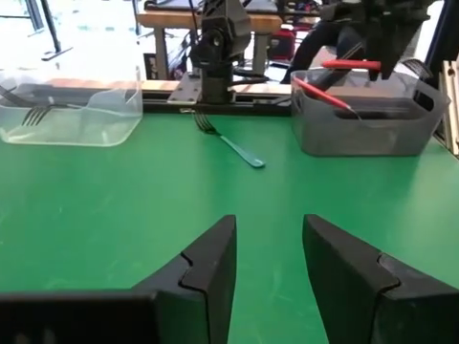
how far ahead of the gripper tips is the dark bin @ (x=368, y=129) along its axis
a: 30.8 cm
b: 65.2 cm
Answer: a
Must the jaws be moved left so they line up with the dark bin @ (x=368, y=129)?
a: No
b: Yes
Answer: a
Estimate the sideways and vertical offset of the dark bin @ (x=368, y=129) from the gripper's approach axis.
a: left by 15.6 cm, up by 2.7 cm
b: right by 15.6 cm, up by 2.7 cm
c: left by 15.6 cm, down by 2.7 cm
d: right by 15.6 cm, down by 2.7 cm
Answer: d
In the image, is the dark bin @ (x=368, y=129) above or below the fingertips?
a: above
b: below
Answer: a
